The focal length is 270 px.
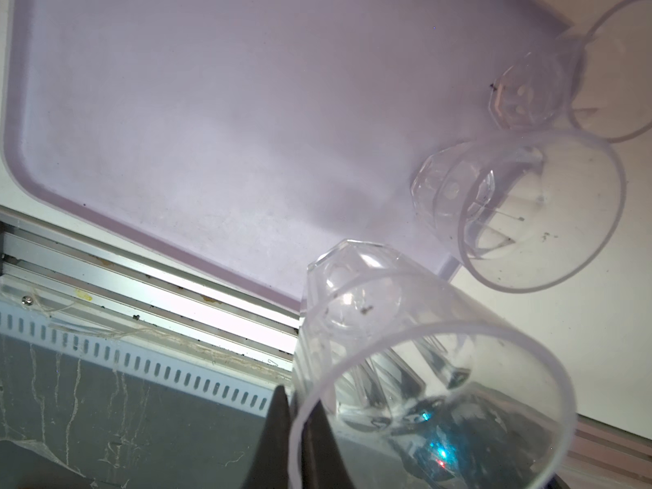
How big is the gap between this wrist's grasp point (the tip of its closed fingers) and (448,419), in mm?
128

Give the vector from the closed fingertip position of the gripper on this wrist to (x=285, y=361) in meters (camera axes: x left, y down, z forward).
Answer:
(0.034, 0.066, 0.196)

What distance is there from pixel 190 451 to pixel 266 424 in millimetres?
344

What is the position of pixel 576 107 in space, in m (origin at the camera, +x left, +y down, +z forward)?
(-0.194, -0.100, 0.240)

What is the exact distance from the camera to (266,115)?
0.212m

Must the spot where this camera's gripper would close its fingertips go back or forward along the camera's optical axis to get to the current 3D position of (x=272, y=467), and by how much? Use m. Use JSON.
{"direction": "back", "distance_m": 0.035}

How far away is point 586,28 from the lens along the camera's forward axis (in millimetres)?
222

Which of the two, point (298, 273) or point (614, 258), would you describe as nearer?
point (298, 273)

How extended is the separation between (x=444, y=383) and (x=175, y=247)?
224mm

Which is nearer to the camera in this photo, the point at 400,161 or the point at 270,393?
the point at 400,161

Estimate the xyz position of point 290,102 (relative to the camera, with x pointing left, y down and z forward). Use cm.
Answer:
(2.9, -10.3, 21.1)

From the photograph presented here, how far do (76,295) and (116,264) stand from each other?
0.181 ft

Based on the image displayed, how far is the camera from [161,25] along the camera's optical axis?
0.609 feet

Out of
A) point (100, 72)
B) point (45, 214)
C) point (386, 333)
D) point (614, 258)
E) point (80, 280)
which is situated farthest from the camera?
point (614, 258)

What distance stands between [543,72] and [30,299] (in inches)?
18.81

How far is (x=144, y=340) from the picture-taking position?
262 mm

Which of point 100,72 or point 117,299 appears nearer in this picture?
point 100,72

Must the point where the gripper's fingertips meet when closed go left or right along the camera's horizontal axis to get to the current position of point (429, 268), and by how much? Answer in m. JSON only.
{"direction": "right", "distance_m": 0.105}

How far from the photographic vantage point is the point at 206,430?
30.9 centimetres

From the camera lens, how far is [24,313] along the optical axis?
23.8 centimetres

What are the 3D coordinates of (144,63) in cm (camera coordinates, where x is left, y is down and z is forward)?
(13.6, -12.6, 19.0)

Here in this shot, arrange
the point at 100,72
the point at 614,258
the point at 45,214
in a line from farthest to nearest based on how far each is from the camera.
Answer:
the point at 614,258 → the point at 45,214 → the point at 100,72

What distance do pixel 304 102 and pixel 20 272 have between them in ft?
0.988

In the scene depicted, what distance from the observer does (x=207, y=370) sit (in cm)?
28.1

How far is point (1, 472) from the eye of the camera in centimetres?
29.9

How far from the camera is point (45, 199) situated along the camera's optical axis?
20.3 centimetres
